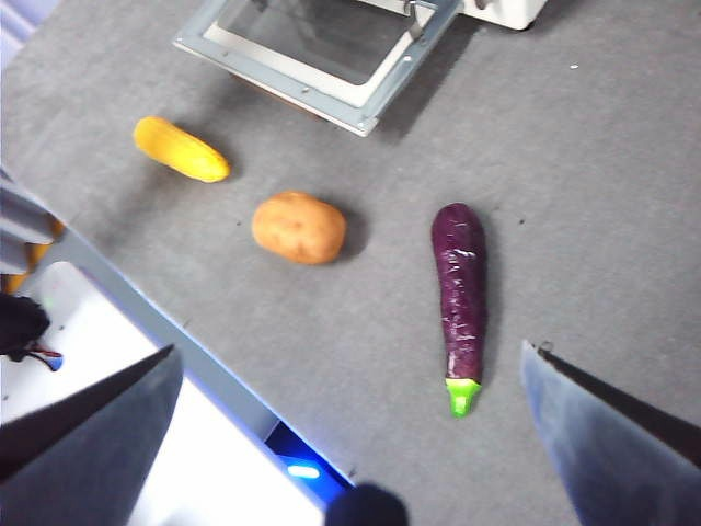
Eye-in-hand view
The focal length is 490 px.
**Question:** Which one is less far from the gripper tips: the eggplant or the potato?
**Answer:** eggplant

